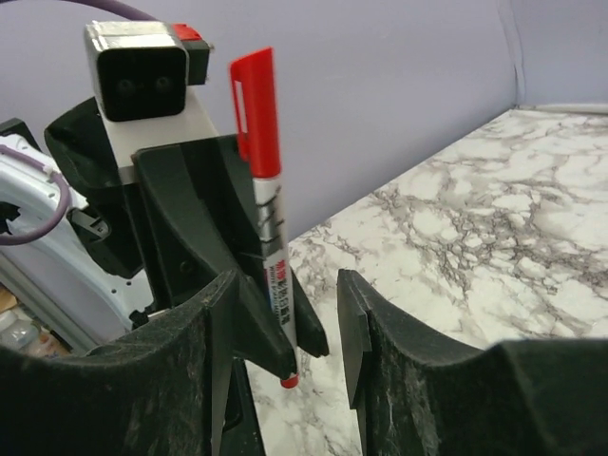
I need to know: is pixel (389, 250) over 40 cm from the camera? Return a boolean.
True
